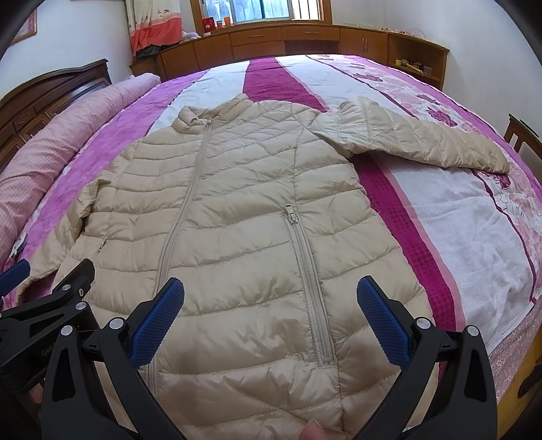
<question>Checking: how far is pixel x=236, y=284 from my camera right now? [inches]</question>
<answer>6.2 inches.</answer>
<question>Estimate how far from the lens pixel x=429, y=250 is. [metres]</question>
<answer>Somewhere near 0.167 metres.</answer>
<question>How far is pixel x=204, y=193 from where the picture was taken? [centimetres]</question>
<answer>Pixel x=204, y=193 sits about 24.8 centimetres away.</answer>
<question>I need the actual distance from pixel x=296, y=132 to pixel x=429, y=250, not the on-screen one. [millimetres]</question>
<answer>Straight line: 242 millimetres.</answer>
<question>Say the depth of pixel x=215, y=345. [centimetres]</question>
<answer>Looks like 12.5 centimetres.</answer>
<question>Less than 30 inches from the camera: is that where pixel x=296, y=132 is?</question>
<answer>yes</answer>
